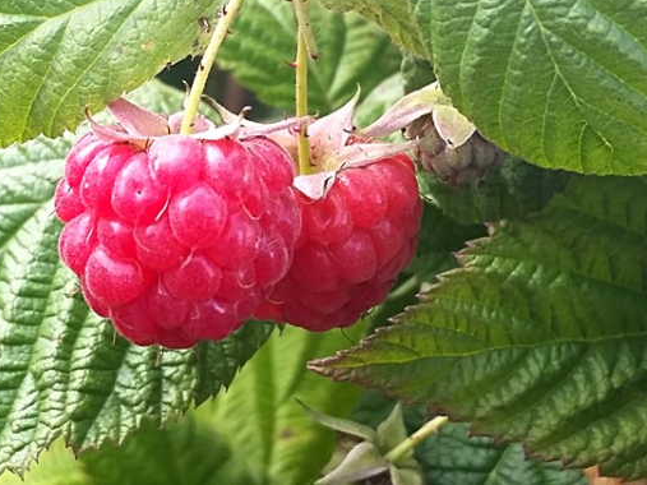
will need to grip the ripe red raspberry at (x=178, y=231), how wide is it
21 mm
